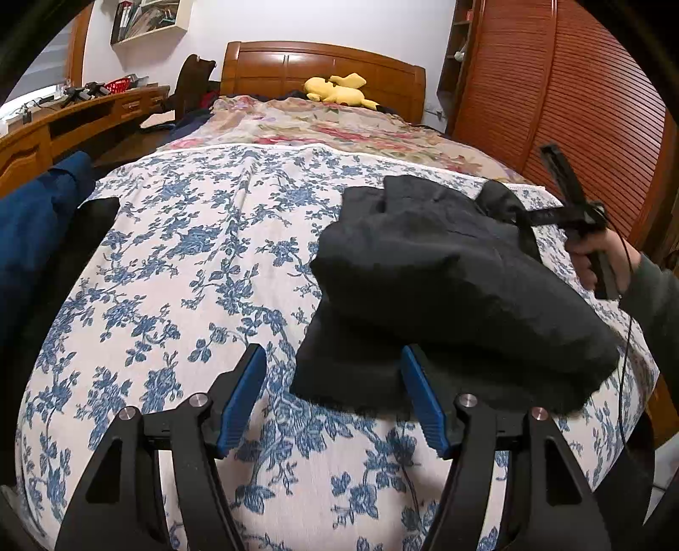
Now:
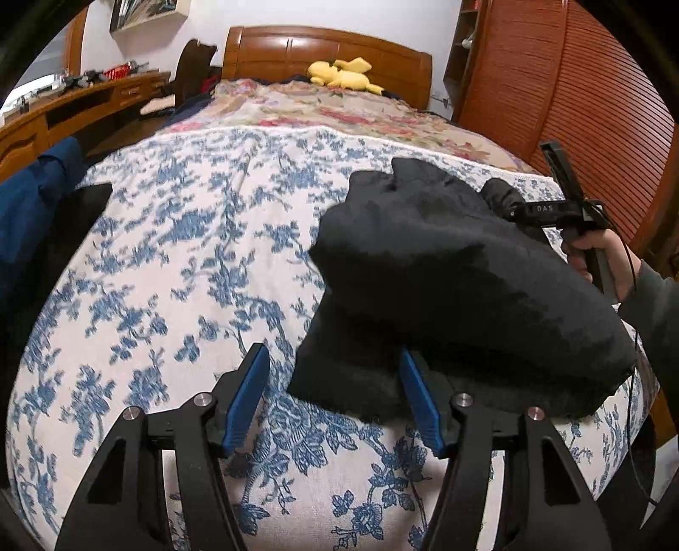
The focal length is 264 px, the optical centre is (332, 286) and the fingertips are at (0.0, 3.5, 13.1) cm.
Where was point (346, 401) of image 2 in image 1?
[344, 395]
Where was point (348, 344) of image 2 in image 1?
[343, 344]
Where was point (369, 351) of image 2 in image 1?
[367, 349]
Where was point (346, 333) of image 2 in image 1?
[344, 335]
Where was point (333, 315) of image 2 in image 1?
[331, 320]
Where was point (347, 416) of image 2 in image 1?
[343, 408]
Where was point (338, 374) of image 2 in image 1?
[337, 371]
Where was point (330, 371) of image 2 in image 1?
[330, 368]
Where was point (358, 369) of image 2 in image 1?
[356, 367]
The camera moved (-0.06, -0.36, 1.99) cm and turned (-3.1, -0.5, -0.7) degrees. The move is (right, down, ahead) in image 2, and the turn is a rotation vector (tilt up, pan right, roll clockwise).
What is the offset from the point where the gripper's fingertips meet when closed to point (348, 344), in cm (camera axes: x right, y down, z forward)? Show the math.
In image 1: (343, 344)
Lens distortion: small
With the camera's turn undone = (343, 344) rotated by (3.1, 0.5, 0.7) degrees = (345, 329)
Parallax in y = 329 - 344 = -15 px
Pixels from centre = 329 - 286 = 43 px
Depth = (focal length * move down - pixels from centre * move ahead) / parallax = (264 * (-0.36) - 43 * 1.99) / (-15) = (-95.04 - 85.57) / (-15) = -180.61 / (-15) = 12.0 cm
Right of the camera = (x - centre x) * depth / focal length = (348 - 332) * 12.0 / 264 = 0.7 cm
Down from the camera = (y - centre y) * depth / focal length = (344 - 286) * 12.0 / 264 = 2.6 cm
Offset = (right, down, depth) - fingertips = (0.7, 2.6, 12.0) - (0.0, 3.5, 13.1) = (0.7, -0.9, -1.1) cm
Would closing now pinch that exact spot? yes
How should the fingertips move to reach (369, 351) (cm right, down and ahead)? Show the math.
In image 1: (367, 349)
Lens distortion: small
With the camera's turn undone = (367, 349) rotated by (3.1, 0.5, 0.7) degrees = (368, 335)
Parallax in y = 335 - 351 = -16 px
Pixels from centre = 335 - 286 = 49 px
Depth = (focal length * move down - pixels from centre * move ahead) / parallax = (264 * (-0.36) - 49 * 1.99) / (-16) = (-95.04 - 97.51) / (-16) = -192.55 / (-16) = 12.0 cm
Right of the camera = (x - centre x) * depth / focal length = (369 - 332) * 12.0 / 264 = 1.7 cm
Down from the camera = (y - centre y) * depth / focal length = (351 - 286) * 12.0 / 264 = 3.0 cm
Offset = (right, down, depth) - fingertips = (1.7, 3.0, 12.0) - (0.0, 3.5, 13.1) = (1.7, -0.5, -1.1) cm
Would closing now pinch that exact spot? yes
